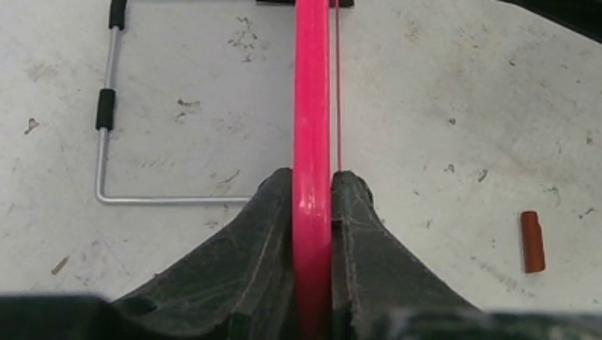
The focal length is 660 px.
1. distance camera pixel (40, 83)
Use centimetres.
Estimated at 42.8 cm.
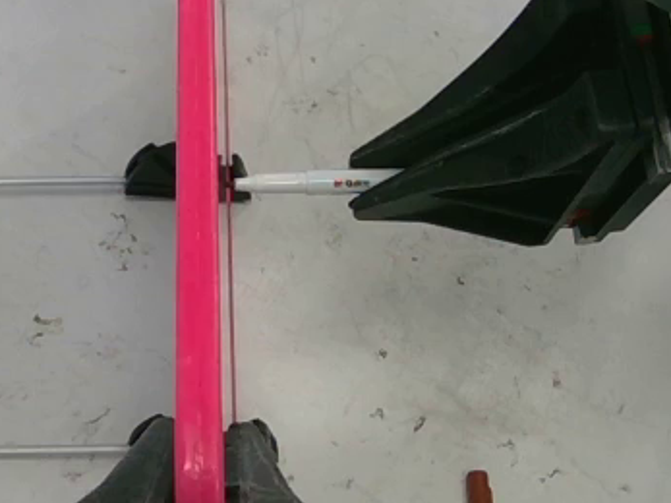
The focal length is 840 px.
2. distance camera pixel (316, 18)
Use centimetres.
Estimated at 60.0 cm.
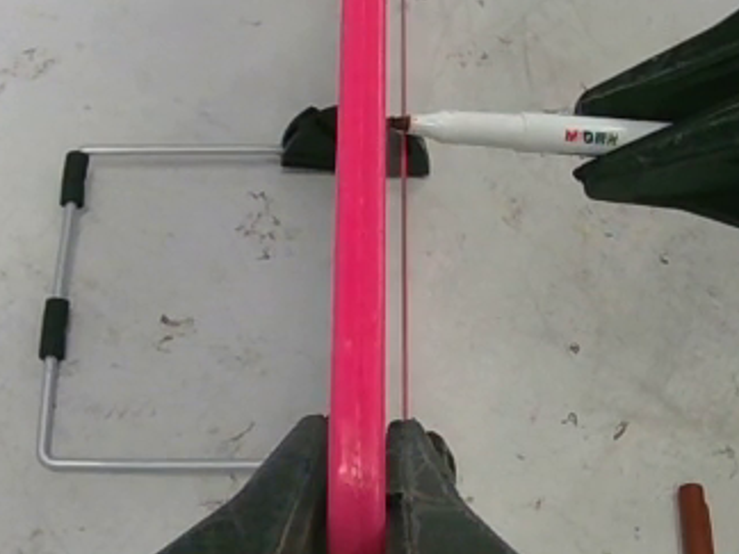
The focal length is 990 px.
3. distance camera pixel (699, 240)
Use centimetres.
Estimated at 51.2 cm.
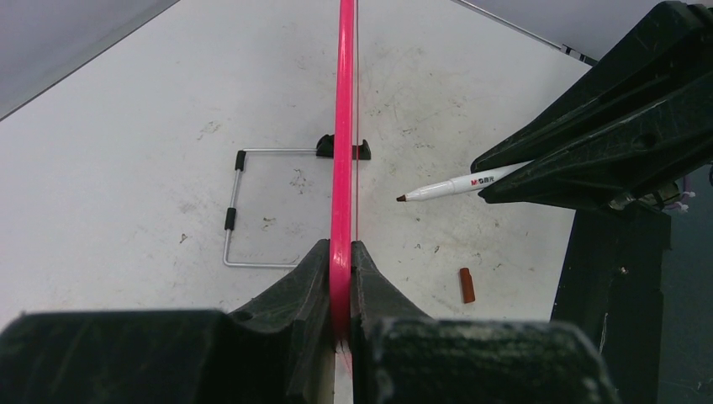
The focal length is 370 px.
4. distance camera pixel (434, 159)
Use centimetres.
Estimated at 51.5 cm.
